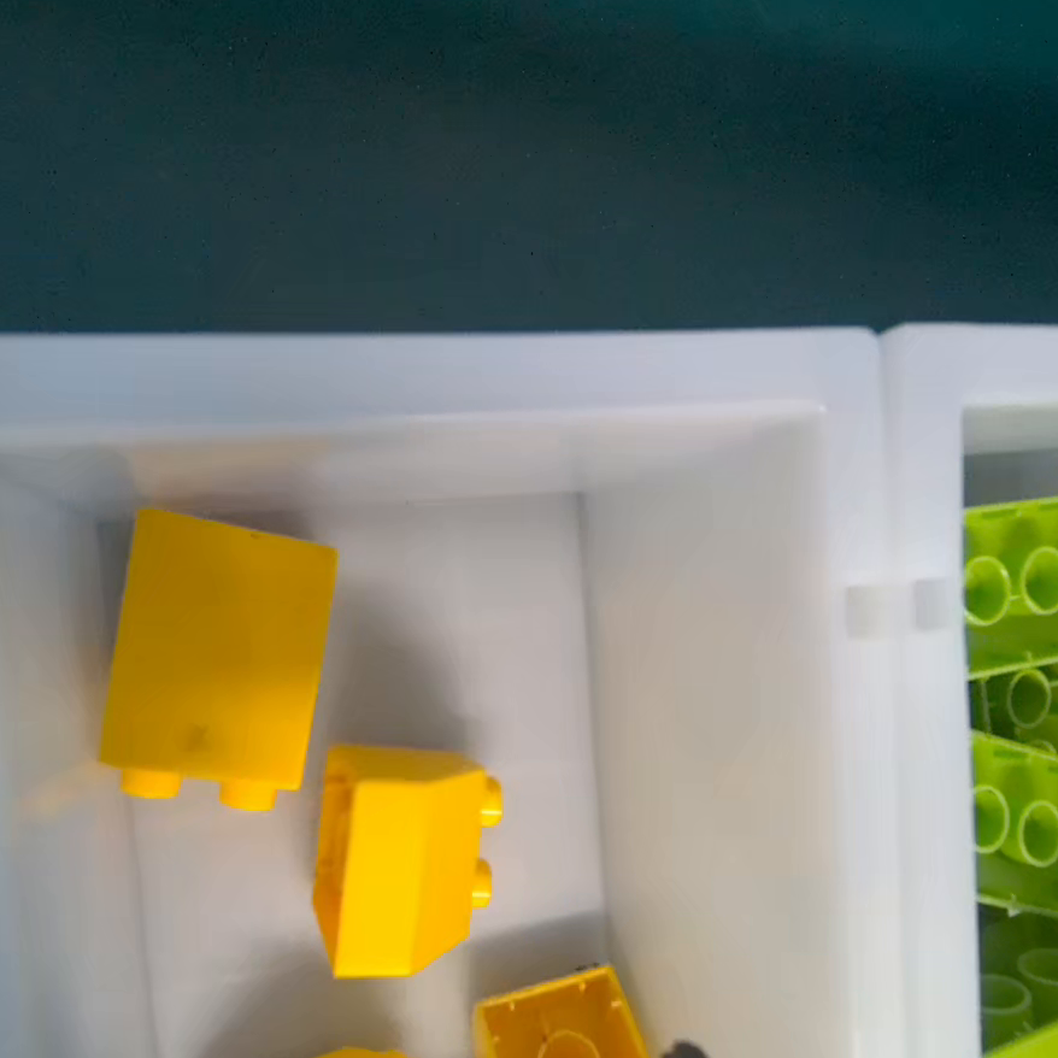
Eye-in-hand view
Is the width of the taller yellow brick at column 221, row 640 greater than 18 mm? Yes.
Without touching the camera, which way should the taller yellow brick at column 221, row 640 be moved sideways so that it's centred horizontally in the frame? Right.
